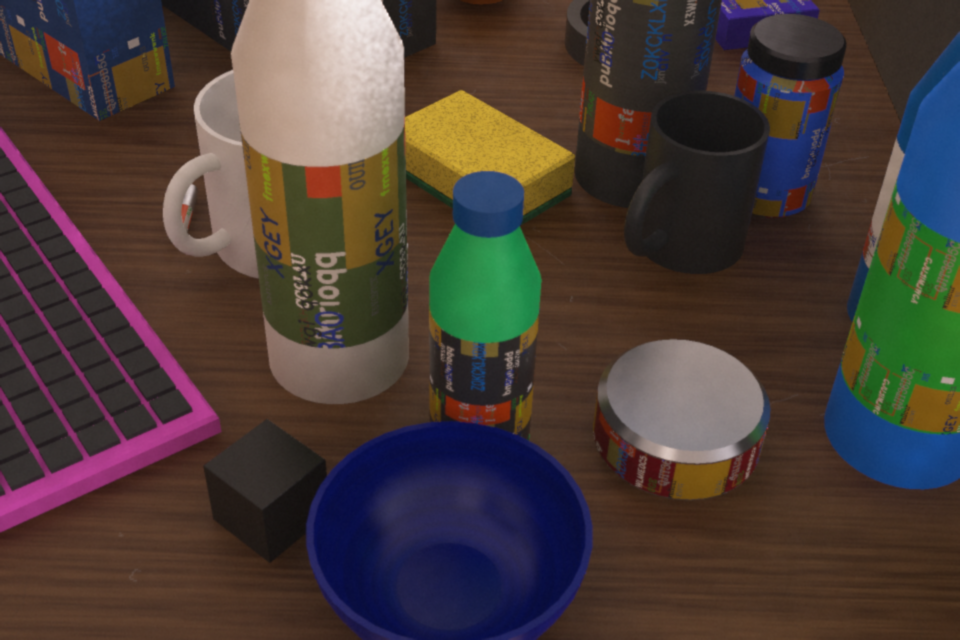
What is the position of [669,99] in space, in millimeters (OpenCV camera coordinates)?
(110, -128, 712)

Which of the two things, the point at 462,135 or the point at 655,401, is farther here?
the point at 462,135

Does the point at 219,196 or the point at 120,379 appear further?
the point at 219,196

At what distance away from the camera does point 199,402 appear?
62.0 centimetres

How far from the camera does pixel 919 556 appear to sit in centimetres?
57.7

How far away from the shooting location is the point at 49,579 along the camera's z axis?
55.5cm

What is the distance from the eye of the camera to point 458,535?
0.57m

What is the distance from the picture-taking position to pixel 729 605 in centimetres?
55.4

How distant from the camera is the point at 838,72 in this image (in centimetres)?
71.4

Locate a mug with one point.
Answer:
(698, 182)

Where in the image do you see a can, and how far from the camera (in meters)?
(680, 419), 0.590 meters

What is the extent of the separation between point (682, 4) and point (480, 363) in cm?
26.1

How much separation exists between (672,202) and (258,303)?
24.3 cm

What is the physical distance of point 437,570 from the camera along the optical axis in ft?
1.83

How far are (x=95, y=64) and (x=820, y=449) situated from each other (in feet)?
1.70

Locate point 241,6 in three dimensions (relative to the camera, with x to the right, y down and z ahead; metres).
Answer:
(-0.168, -0.220, 0.862)

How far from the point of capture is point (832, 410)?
0.62 meters

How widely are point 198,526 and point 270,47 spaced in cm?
22.6

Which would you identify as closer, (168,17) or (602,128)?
(602,128)
